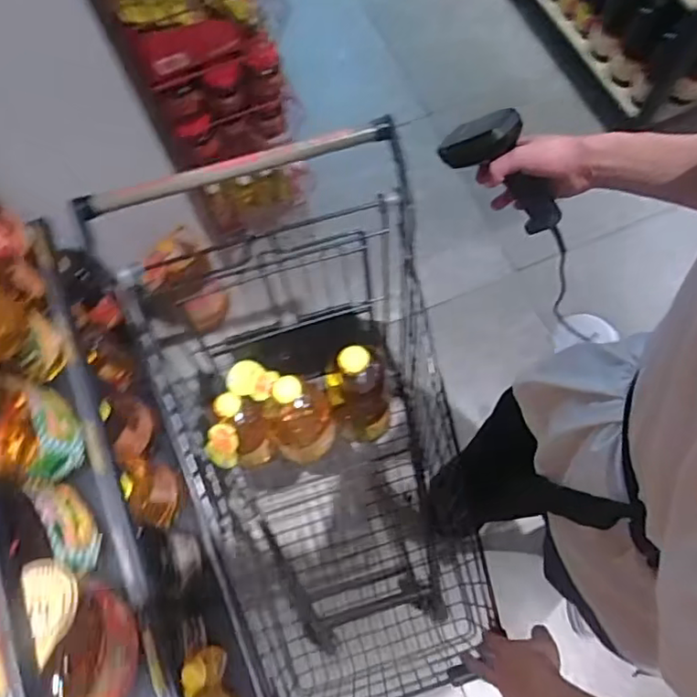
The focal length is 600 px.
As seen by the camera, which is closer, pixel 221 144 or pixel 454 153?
pixel 454 153

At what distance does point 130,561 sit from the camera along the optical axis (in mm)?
1020

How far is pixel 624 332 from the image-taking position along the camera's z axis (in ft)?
5.176

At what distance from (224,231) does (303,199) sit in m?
0.222

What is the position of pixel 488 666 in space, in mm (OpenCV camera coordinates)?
(174, 393, 745)

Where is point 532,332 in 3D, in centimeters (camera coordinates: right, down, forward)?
(48.0, -4.2, 157.0)

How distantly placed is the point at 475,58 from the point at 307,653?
172.0cm

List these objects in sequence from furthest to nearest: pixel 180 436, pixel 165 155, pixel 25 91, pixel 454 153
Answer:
pixel 165 155, pixel 25 91, pixel 180 436, pixel 454 153

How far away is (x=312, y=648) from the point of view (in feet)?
3.274

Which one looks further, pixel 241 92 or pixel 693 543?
pixel 241 92

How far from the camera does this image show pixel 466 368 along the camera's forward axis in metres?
1.549

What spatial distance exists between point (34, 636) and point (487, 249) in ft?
4.300

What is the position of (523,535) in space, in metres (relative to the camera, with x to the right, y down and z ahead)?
(0.407, 0.435, 1.400)

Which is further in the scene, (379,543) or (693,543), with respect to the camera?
(379,543)

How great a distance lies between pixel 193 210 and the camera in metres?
1.410

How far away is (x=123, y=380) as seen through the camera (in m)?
1.413

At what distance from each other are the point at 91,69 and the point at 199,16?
206mm

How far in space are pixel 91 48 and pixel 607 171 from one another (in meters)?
0.843

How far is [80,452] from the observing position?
3.270ft

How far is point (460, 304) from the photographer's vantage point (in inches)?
63.12

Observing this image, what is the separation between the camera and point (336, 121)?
69.69 inches

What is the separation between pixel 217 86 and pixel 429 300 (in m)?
0.753

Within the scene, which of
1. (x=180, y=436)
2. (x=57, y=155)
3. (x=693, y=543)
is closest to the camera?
(x=693, y=543)
